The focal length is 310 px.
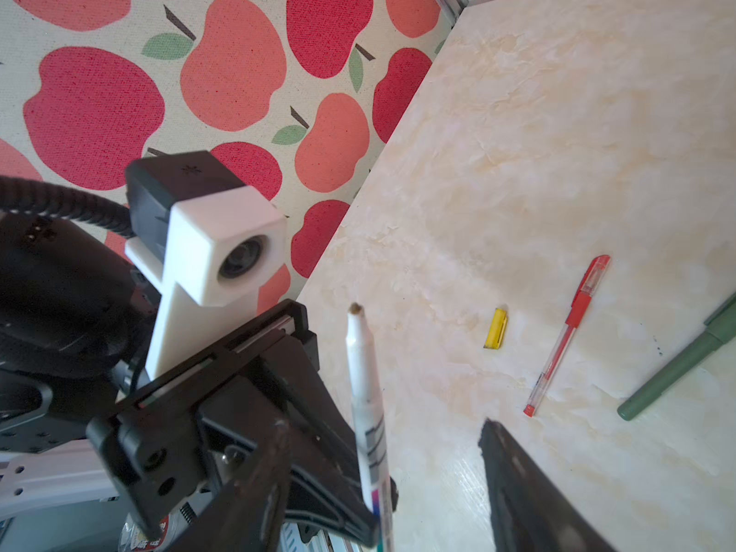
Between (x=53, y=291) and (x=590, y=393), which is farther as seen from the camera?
(x=590, y=393)

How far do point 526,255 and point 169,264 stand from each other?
1.068 feet

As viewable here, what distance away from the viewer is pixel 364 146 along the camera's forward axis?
0.655 m

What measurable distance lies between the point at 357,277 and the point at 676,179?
0.409 metres

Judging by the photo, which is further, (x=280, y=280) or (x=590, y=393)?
(x=280, y=280)

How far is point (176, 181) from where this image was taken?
111 millimetres

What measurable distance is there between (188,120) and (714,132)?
646mm

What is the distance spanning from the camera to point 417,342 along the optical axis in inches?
15.60

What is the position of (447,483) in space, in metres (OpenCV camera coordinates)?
(0.081, 0.194, 0.312)

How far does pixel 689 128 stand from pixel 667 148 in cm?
2.1

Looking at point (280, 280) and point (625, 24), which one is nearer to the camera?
point (625, 24)

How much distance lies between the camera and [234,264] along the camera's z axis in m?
0.109

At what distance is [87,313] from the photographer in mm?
134

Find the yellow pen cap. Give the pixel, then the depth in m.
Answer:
[496, 328], 0.319 m

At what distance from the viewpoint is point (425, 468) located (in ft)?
1.099

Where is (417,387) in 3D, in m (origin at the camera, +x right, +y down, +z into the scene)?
(0.062, 0.125, 0.374)

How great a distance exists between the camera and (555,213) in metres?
0.318

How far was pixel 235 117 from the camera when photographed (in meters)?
0.529
